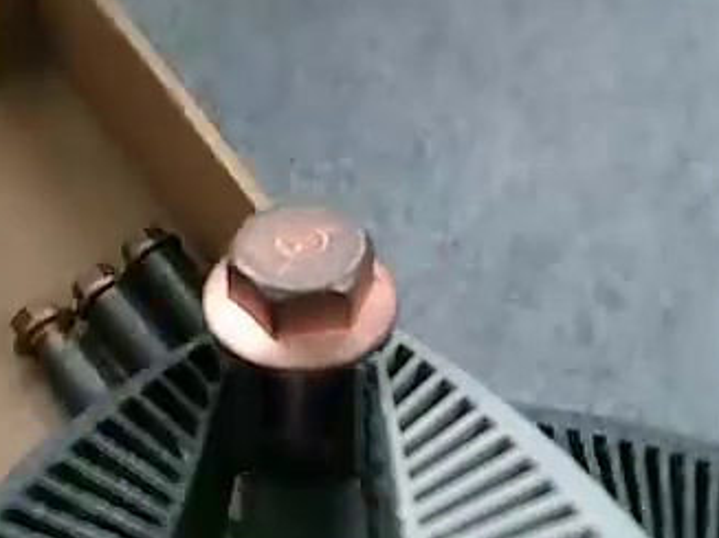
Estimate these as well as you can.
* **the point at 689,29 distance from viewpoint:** 410 millimetres.
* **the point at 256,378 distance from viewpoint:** 117 millimetres.
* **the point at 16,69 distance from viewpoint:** 362 millimetres.
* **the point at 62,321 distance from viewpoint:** 284 millimetres.
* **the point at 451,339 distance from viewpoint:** 321 millimetres.
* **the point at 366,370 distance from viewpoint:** 117 millimetres.
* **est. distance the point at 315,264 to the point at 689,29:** 343 millimetres.
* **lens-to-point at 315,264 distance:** 113 millimetres.
